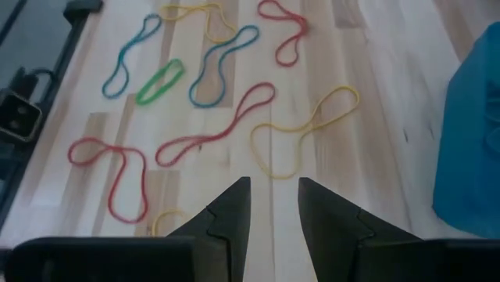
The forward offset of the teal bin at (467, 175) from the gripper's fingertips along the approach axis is 2.7 in.
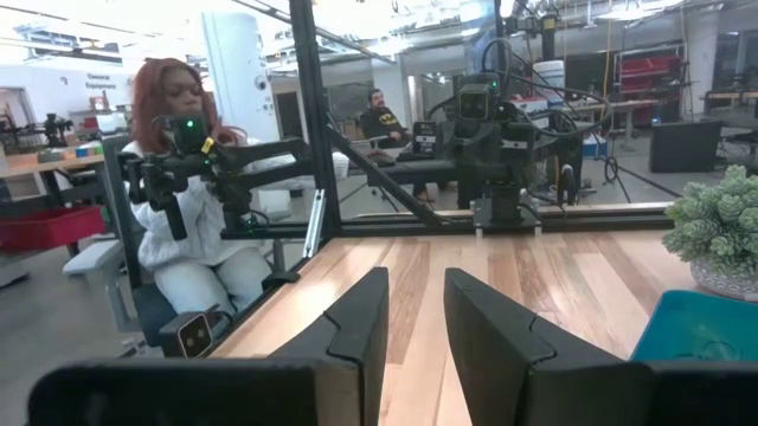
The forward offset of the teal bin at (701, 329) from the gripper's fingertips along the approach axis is 7.2 in.
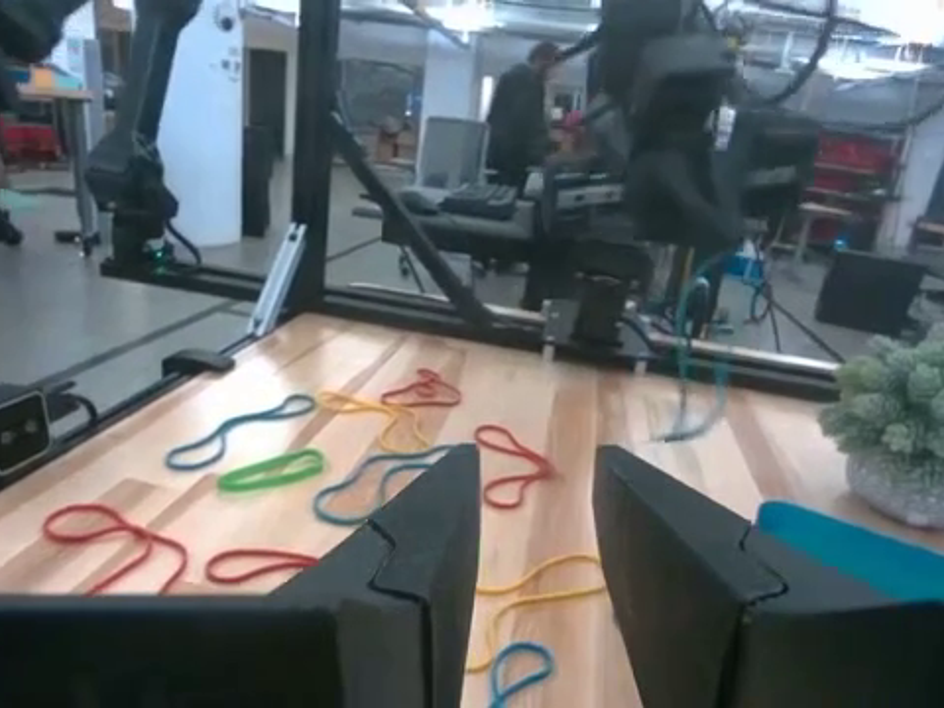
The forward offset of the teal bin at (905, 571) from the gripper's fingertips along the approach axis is 7.7 in.
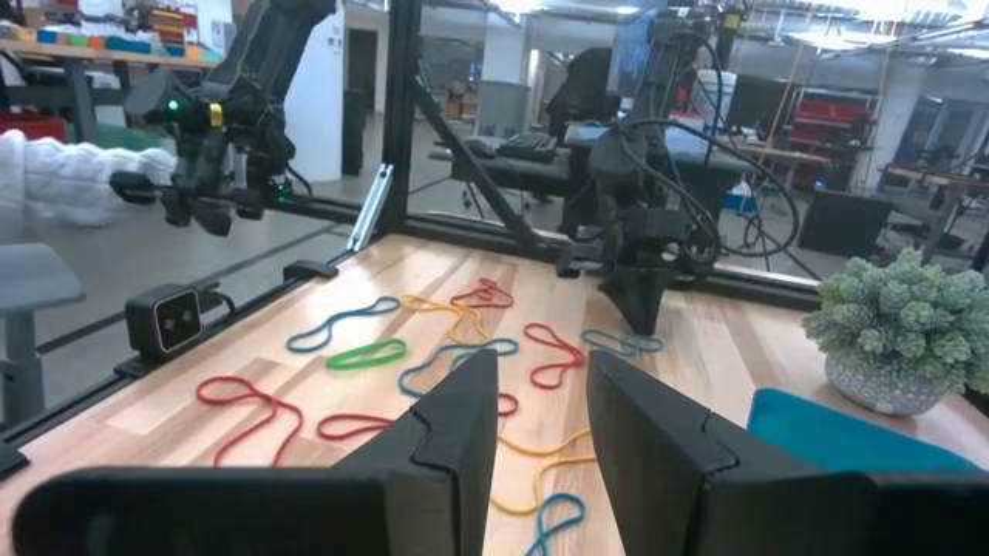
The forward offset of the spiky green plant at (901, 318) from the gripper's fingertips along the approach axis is 11.0 in.
